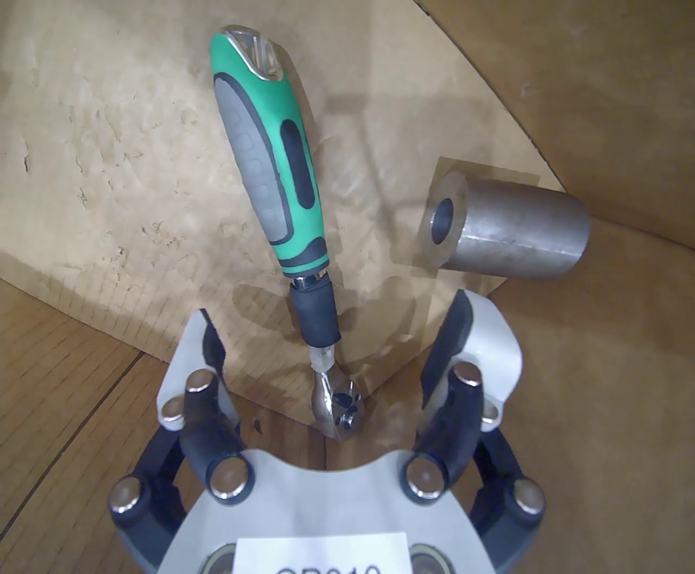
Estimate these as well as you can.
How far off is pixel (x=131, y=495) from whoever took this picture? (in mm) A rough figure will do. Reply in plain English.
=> 59 millimetres.
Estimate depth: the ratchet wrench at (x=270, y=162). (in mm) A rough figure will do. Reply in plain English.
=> Roughly 89 millimetres.
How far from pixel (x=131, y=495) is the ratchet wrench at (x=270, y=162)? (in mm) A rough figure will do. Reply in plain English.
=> I'd say 100 millimetres.
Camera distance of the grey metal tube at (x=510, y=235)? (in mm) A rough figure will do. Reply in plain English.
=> Approximately 97 millimetres.
